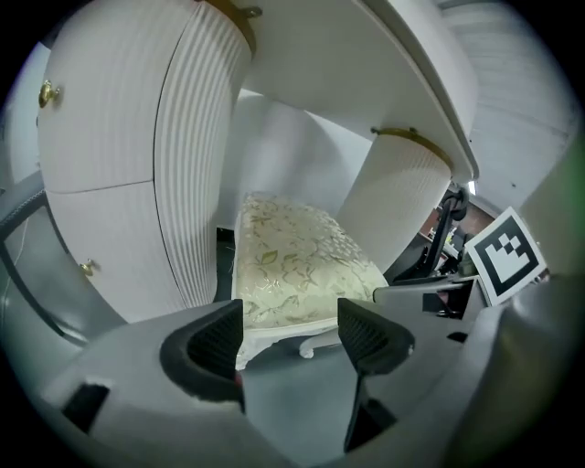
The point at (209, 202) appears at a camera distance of 26.5 cm.
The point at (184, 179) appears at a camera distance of 16.5 cm.
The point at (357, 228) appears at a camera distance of 42.2 cm.
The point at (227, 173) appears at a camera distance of 56.6 cm.
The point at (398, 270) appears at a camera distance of 98.0 cm.
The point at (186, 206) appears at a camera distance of 19.4 cm.
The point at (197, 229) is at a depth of 25.1 cm.
